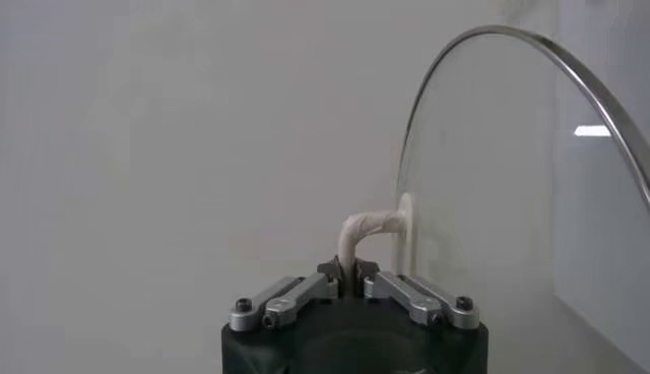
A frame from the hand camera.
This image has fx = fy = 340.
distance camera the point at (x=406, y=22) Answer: 49.9 cm
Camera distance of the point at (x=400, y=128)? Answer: 52.6 cm
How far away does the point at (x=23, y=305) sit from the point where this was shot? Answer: 58.4 cm
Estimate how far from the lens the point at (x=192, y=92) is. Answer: 52.8 cm
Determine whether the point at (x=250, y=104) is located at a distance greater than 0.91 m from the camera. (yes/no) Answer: no
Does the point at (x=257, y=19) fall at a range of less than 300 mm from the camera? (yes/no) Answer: no
